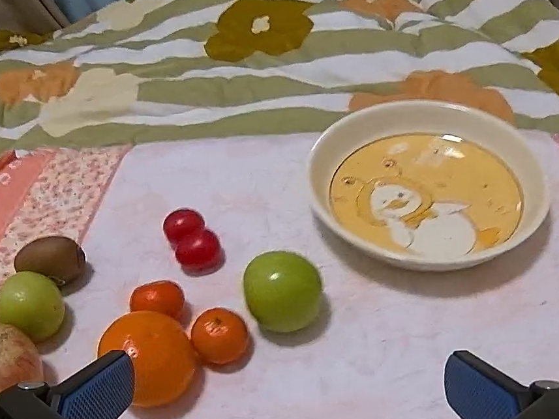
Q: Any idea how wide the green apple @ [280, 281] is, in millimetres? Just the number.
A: 49
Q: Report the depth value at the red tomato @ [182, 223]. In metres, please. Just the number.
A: 0.38
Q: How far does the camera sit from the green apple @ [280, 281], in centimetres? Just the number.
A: 30
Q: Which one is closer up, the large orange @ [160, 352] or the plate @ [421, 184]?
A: large orange
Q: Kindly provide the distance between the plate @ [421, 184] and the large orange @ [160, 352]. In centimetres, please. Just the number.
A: 25
